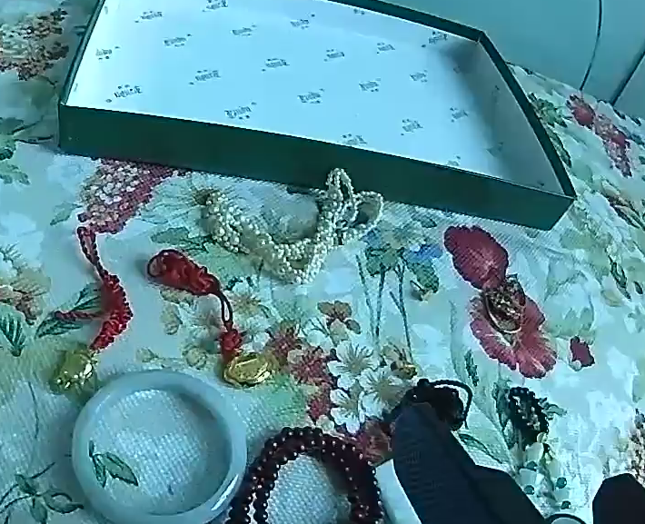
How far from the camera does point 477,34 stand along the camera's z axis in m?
0.475

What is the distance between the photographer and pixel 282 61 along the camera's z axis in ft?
1.315

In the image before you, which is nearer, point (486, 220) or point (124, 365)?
point (124, 365)

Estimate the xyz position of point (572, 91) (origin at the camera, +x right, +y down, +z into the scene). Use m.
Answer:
(0.288, -0.181, 0.555)

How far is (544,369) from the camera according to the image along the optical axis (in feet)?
0.989

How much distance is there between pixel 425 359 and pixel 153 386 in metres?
0.136

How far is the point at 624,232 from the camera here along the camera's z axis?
1.378ft

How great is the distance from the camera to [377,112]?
0.394 m

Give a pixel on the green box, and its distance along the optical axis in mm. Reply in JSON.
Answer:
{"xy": [309, 171], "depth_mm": 313}

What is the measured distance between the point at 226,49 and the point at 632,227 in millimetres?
366

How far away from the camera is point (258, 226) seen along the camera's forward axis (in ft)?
0.970

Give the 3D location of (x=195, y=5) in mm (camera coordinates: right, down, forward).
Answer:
(-95, -213, 419)

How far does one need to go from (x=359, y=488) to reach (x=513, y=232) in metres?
0.214

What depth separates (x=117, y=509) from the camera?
17.8 cm

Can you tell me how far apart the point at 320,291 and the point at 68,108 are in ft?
0.528

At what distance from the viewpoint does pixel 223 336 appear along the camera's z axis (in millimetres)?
243

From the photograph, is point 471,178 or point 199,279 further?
point 471,178

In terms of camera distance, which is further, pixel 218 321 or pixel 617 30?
pixel 617 30
